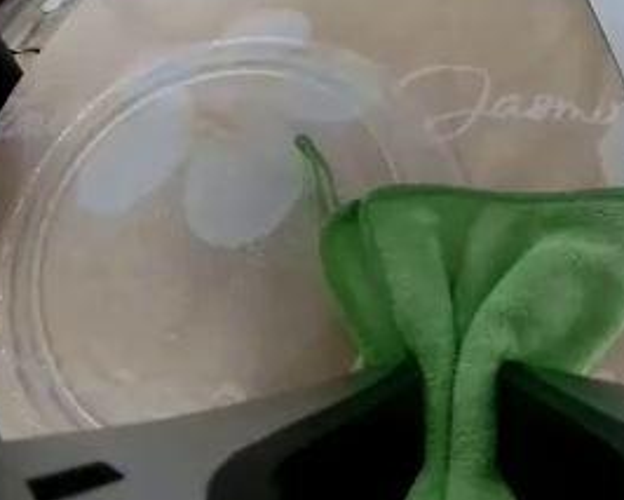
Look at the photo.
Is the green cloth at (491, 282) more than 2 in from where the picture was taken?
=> yes
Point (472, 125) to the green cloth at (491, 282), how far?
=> around 4.0 in
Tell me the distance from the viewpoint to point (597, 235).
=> around 3.4 in
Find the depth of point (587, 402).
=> around 2.5 in
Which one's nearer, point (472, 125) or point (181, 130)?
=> point (472, 125)
